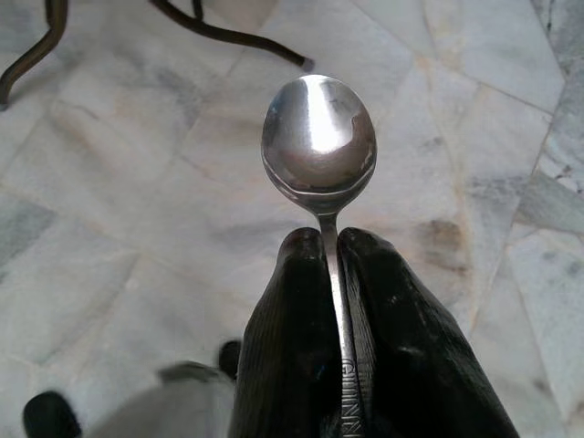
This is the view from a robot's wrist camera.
Taking point (358,402) as the reference, how far behind it is point (131,188) in depth? Report lengths in centimetres.
Answer: 62.7 cm farther.
Estimate the camera's range to point (428,189). Report lengths in centimetres.
Answer: It's 72.7 cm away.
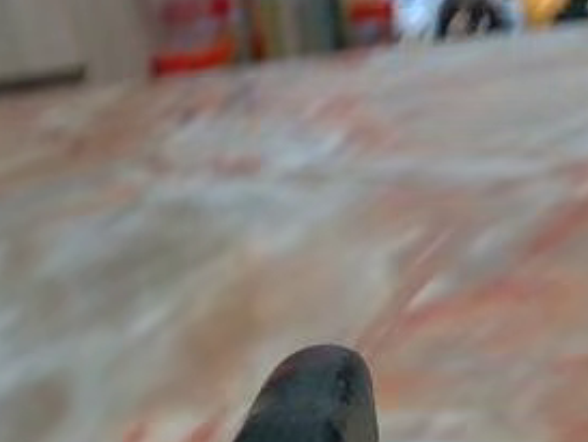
Taking point (369,218) as the reference, how far behind it is point (182,184) in depth? Report lengths in centimetres.
Answer: 9.9 cm farther.
Estimate the camera's range to point (227,384). Report lengths in centimetres.
Answer: It's 29.6 cm away.
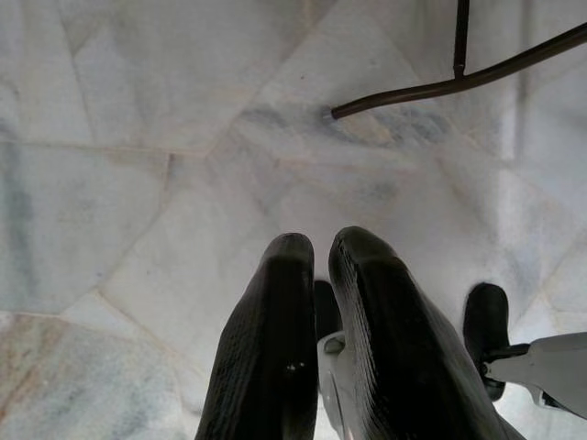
Estimate the camera's range to point (161,111). Report lengths in centimetres.
Answer: It's 69.0 cm away.
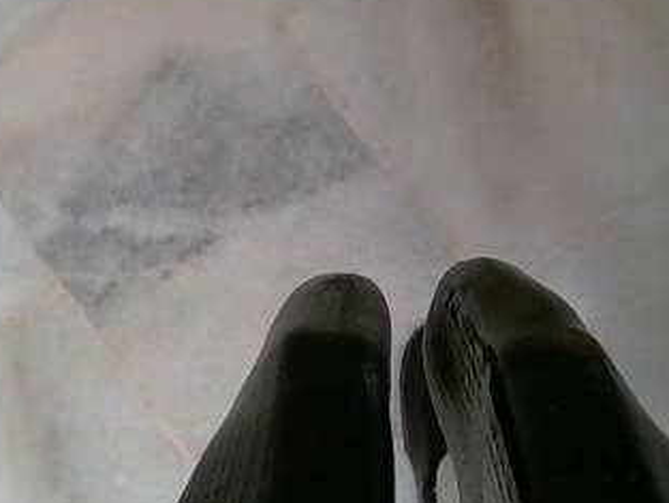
Estimate the camera's range to point (223,140). Report lengths in centimetres.
Answer: It's 67.1 cm away.
